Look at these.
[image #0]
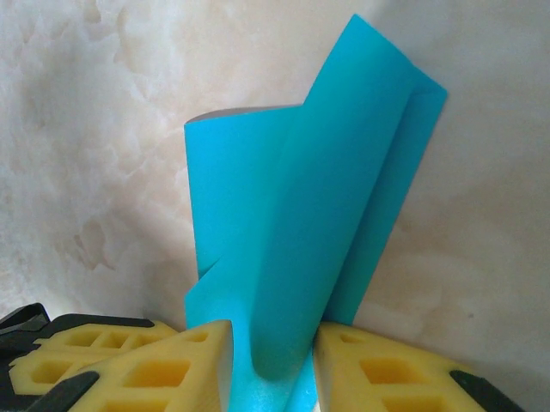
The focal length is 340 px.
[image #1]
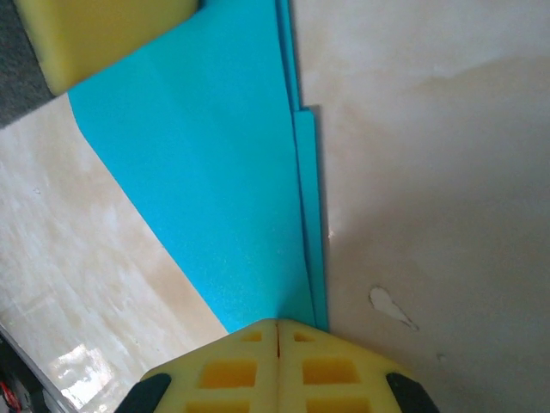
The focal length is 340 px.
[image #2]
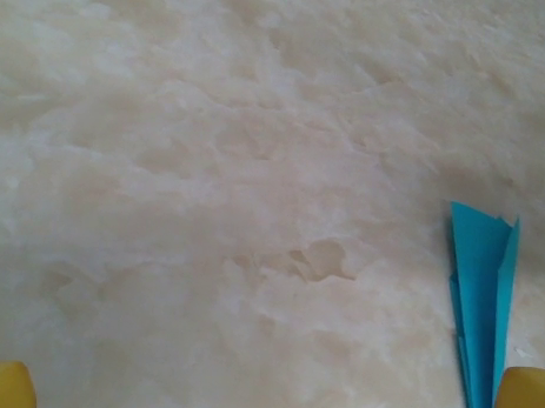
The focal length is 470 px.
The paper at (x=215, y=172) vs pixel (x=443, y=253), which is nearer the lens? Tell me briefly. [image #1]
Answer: Pixel (x=443, y=253), it seems.
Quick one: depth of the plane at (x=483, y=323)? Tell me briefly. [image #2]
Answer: About 305mm.
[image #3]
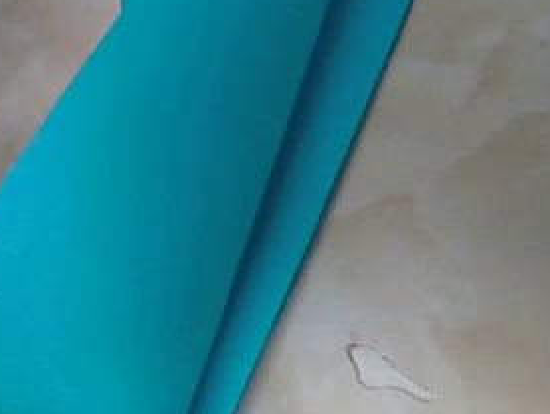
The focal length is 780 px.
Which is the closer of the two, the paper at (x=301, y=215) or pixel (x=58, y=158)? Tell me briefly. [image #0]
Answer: the paper at (x=301, y=215)
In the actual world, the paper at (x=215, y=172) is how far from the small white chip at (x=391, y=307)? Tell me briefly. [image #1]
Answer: Estimated: 54mm.
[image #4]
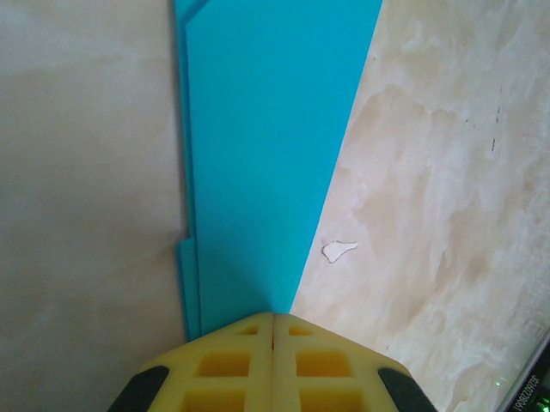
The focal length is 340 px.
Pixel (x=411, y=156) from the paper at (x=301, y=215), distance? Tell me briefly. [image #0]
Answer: About 27mm, straight-line.
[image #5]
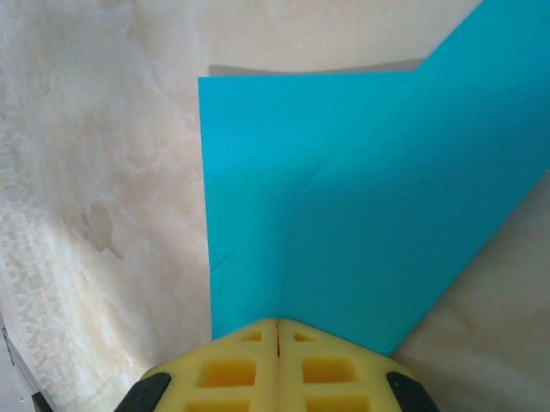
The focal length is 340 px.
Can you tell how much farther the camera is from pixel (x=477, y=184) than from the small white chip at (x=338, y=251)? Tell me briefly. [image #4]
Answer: Roughly 54mm farther from the camera.
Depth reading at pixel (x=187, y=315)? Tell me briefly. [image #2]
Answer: 234mm or so.
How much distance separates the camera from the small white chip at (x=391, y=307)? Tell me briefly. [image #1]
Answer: 72mm.
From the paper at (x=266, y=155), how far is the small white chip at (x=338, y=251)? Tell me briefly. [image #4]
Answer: 43mm
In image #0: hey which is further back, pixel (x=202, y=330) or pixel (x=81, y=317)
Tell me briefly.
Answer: Pixel (x=81, y=317).
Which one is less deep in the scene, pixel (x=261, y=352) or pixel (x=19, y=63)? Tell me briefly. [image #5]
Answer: Pixel (x=261, y=352), by the look of it.
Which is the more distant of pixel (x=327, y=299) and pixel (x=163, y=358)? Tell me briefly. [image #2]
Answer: Pixel (x=327, y=299) is deeper.
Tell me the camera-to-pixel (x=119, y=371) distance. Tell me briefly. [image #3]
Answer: I'd estimate 134mm.
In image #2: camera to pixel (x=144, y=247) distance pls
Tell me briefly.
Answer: That's 242mm.
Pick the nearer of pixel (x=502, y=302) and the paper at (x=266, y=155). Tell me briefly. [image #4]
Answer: The paper at (x=266, y=155), by the look of it.
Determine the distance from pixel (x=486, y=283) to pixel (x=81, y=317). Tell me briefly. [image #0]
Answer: Roughly 144mm in a straight line.
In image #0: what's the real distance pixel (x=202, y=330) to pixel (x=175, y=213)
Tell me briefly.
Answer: About 54mm, straight-line.
